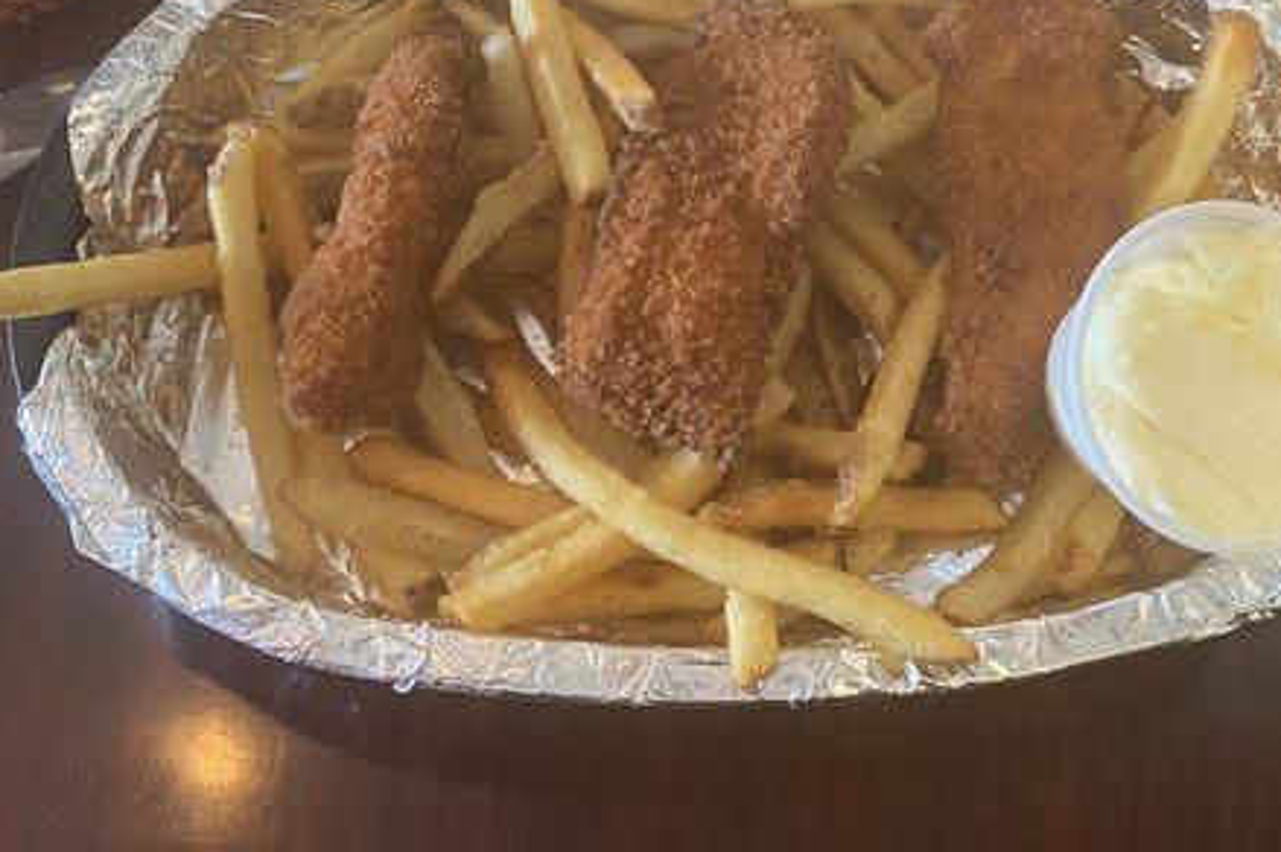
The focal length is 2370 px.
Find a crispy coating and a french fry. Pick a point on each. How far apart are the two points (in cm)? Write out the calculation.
Crispy coating: pixel (1019, 196), depth ≈ 44.8 cm
French fry: pixel (704, 538), depth ≈ 42.0 cm
Offset across the image ≈ 8.6 cm
Depth offset = 44.8 - 42.0 = 2.8 cm
Straight-line distance = sqrt(offset across the image^2 + depth offset^2) = sqrt(8.6^2 + 2.8^2) = 9.0 cm
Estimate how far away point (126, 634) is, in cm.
45.3
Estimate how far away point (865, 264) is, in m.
0.47
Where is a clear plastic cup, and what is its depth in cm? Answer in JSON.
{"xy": [1075, 389], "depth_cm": 42.8}
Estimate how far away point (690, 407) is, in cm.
42.8
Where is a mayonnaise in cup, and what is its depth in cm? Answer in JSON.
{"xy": [1224, 377], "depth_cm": 42.1}
